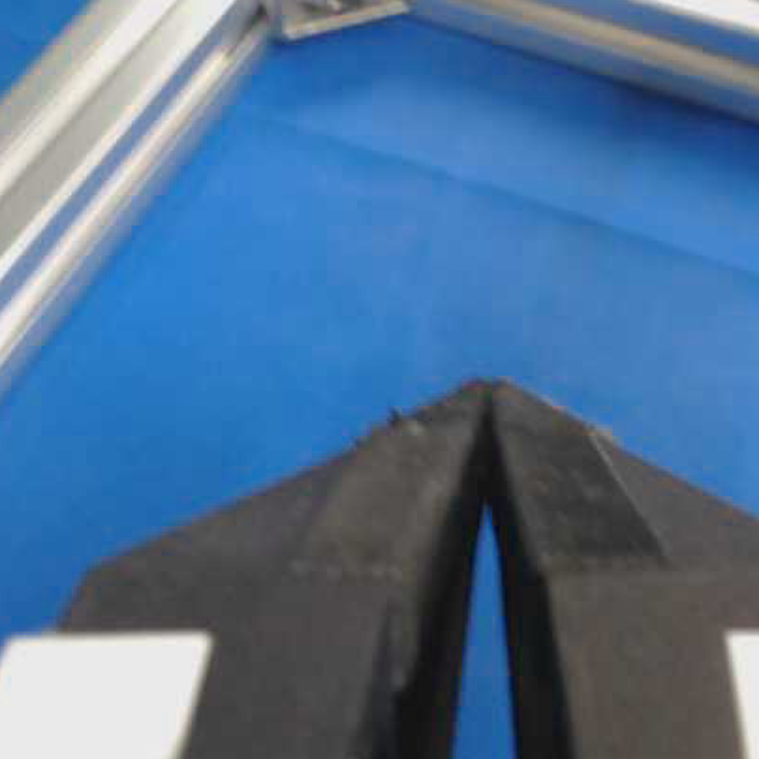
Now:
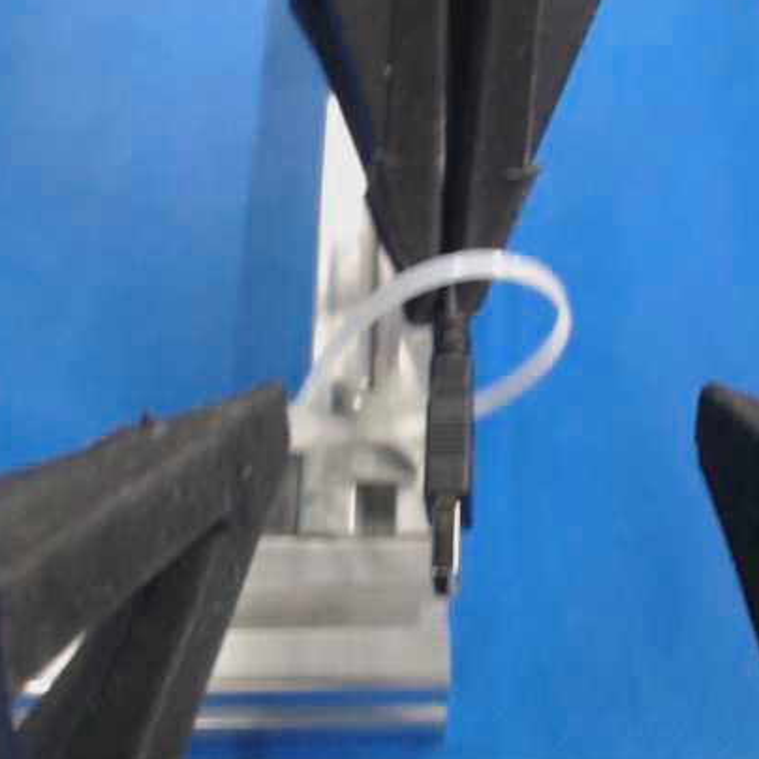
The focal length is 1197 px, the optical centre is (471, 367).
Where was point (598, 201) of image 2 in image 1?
out of view
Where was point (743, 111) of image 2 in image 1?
out of view
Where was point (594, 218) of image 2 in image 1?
out of view
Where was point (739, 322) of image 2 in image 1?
out of view
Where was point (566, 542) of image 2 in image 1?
out of view
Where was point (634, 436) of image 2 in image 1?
out of view
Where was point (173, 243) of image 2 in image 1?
out of view
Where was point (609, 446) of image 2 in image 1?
out of view
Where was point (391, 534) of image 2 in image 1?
out of view
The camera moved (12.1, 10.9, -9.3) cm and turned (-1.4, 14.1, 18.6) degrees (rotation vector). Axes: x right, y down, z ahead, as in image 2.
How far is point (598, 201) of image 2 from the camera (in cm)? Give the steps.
In image 1: out of view, so can't triangulate
Depth by eye: about 31.7 cm
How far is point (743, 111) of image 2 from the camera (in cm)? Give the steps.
In image 1: out of view, so can't triangulate
Depth by eye: about 34.2 cm
